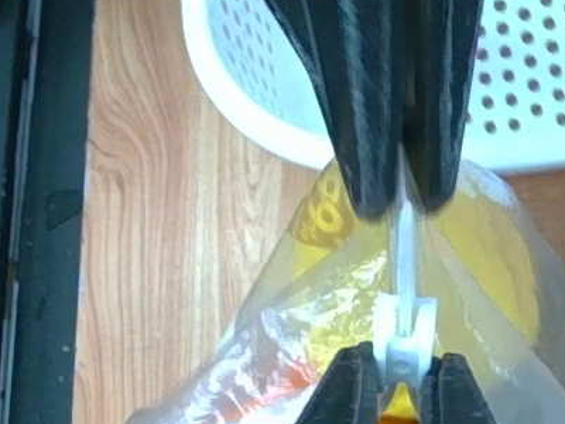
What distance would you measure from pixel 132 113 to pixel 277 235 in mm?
96

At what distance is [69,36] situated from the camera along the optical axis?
1.584ft

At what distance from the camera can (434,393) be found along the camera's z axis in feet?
0.398

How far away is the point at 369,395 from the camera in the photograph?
0.400 feet

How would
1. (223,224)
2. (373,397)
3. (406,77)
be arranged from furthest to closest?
(223,224) → (406,77) → (373,397)

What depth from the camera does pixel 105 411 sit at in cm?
40.8

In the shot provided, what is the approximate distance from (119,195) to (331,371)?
1.038 feet

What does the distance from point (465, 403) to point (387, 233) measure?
4.6 cm

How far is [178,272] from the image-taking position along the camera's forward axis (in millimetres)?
421

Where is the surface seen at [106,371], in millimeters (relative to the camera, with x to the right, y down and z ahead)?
(-77, 71, 414)

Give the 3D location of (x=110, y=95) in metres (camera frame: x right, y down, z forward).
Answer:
(-0.081, -0.055, 0.456)

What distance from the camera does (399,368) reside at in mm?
134

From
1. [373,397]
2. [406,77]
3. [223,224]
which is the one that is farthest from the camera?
[223,224]

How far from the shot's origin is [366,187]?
0.151m

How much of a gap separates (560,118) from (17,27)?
270mm

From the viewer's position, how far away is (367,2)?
133 millimetres

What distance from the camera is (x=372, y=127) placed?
0.471 ft

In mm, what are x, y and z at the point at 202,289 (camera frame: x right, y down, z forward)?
(-35, 35, 417)

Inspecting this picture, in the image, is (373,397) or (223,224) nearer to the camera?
(373,397)

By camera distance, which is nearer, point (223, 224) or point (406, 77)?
point (406, 77)

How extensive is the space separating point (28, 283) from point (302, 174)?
0.142 m

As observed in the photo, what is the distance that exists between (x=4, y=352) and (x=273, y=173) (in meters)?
0.149
